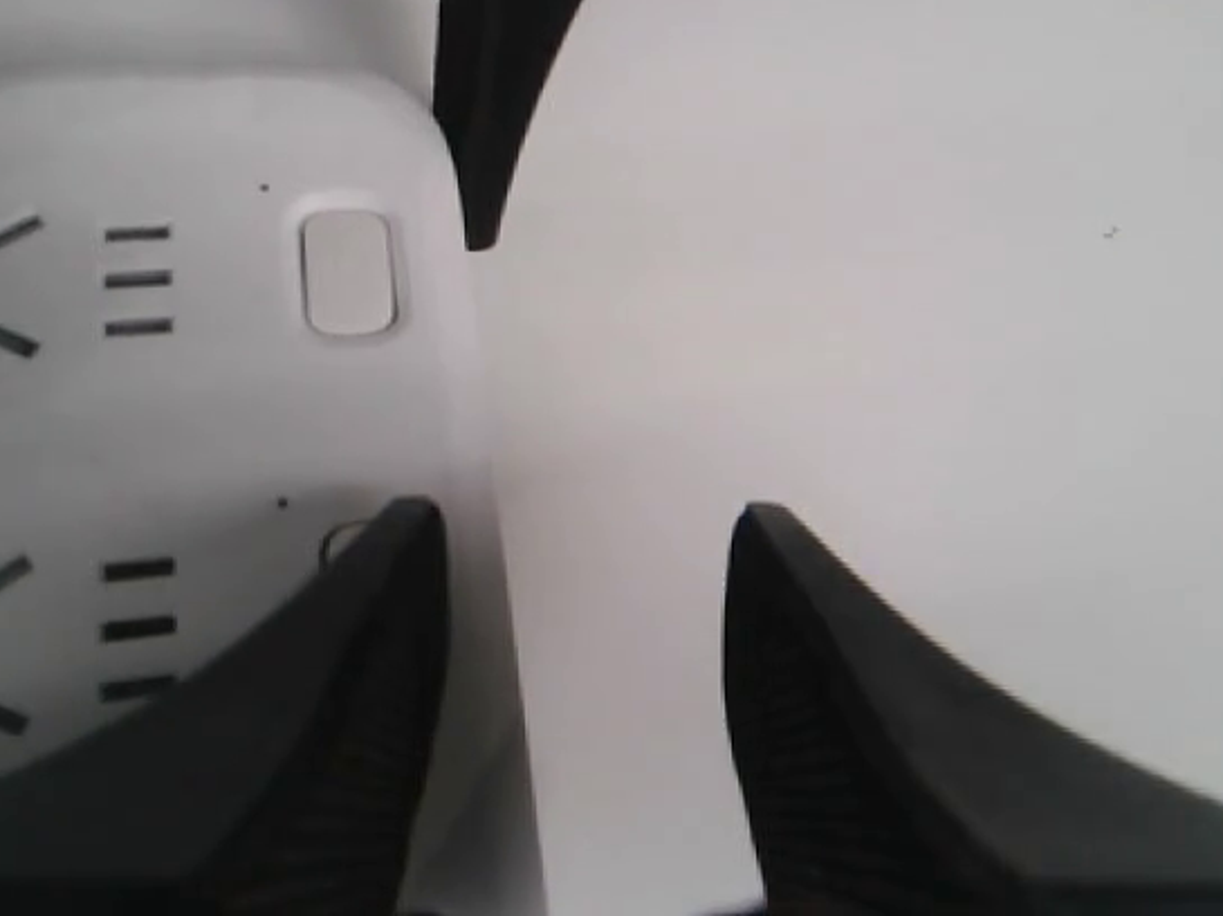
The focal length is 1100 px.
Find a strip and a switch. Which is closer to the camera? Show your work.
Strip: pixel (14, 569), depth ≈ 12.2 cm
Switch: pixel (346, 243), depth ≈ 14.5 cm
Comparison: 12.2 < 14.5
Closer to the camera: strip
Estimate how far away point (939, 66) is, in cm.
21.3
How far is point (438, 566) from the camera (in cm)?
12.4
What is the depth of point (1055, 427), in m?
0.19
